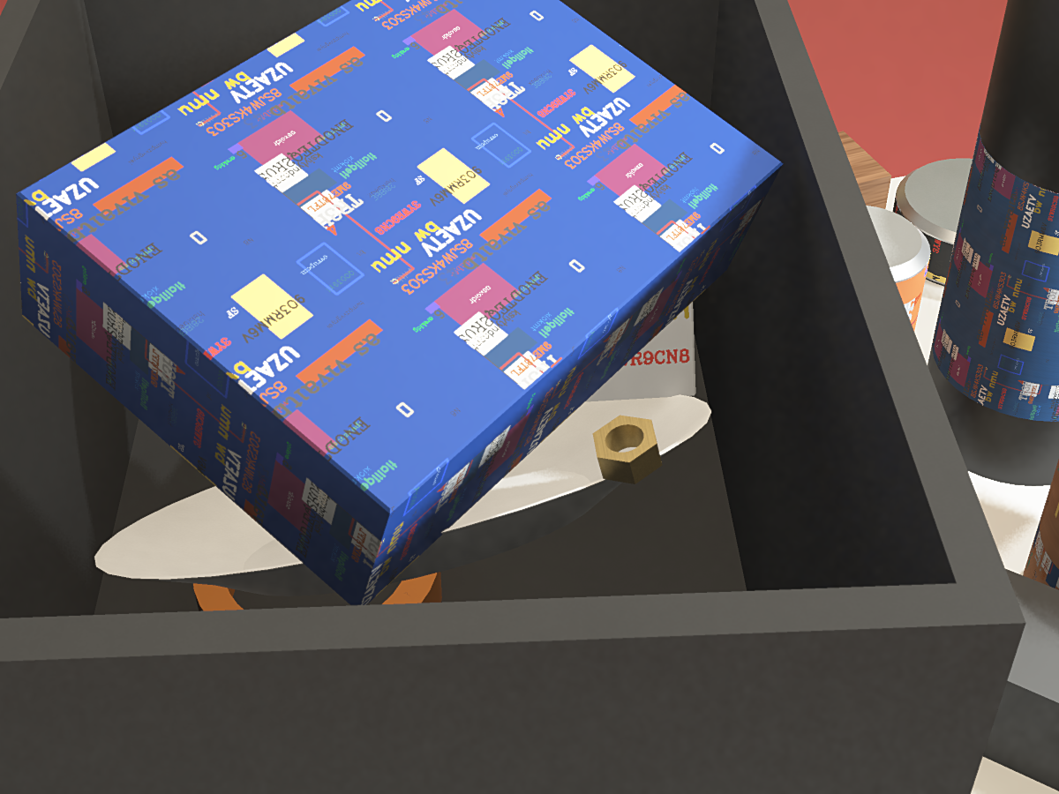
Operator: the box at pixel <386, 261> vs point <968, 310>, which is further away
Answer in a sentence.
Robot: When the box at pixel <386, 261> and point <968, 310> are compared by camera distance, the farther is point <968, 310>.
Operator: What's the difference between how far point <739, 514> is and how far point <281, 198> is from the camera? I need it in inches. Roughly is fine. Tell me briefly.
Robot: Depth-wise, point <739, 514> exceeds point <281, 198> by 8 inches.
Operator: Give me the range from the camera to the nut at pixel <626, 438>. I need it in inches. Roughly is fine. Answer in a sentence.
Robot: Looking through the camera, the nut at pixel <626, 438> is about 19 inches away.
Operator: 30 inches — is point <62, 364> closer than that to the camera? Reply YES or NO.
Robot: YES.
